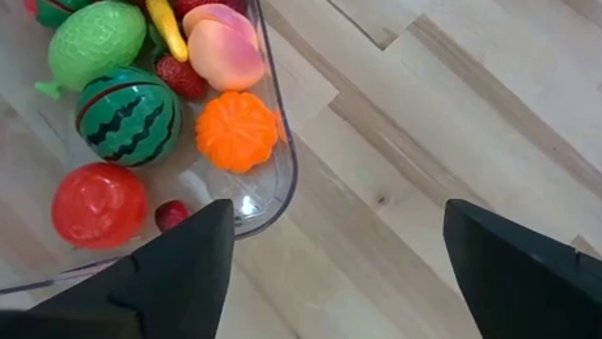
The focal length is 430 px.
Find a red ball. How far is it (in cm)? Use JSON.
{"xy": [98, 206], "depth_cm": 24.8}
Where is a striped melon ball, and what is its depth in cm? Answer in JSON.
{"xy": [127, 117], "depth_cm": 24.1}
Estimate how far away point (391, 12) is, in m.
0.318
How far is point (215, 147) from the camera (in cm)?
26.4
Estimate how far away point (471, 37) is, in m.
0.314
